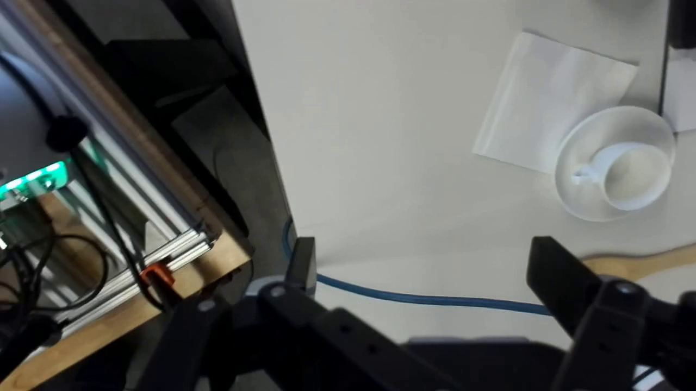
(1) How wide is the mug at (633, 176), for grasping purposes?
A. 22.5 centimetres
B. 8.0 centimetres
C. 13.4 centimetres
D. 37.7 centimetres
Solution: B
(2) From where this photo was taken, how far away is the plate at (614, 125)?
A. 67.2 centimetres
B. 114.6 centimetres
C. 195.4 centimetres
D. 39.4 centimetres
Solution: D
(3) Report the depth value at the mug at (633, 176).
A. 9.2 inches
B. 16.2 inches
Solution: B
